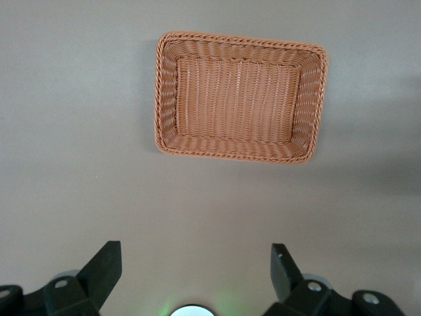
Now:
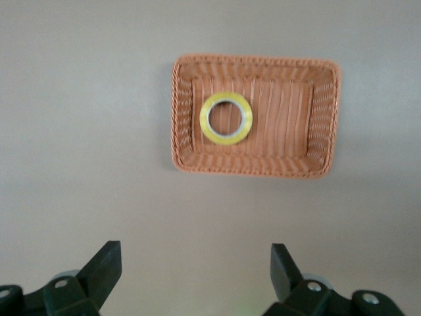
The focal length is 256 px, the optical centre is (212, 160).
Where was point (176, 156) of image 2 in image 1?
[159, 138]
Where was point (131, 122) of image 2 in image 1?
[112, 101]
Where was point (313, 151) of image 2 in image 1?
[297, 136]
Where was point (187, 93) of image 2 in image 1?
[172, 72]
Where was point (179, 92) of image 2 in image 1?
[164, 71]
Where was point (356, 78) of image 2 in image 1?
[343, 65]
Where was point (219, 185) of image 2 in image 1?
[203, 169]
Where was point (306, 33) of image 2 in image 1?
[295, 15]
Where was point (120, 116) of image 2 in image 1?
[100, 95]
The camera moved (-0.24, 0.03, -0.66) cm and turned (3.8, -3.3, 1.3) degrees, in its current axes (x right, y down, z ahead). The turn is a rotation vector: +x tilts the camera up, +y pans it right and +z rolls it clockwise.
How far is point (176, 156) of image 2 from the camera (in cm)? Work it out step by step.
In image 1: (159, 138)
Lens distortion: small
With the camera's turn undone = (159, 138) rotated by (-3.8, 3.3, -1.3) degrees = (174, 156)
Shift in x = 174 - 176 = -2 px, too small to triangulate
Depth ~ 55.6 cm
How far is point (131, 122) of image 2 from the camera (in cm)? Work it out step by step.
In image 1: (112, 101)
Lens distortion: small
With the camera's turn undone = (112, 101) rotated by (-3.8, 3.3, -1.3) degrees = (129, 122)
Shift in x = 129 - 131 = -2 px, too small to triangulate
Depth ~ 60.6 cm
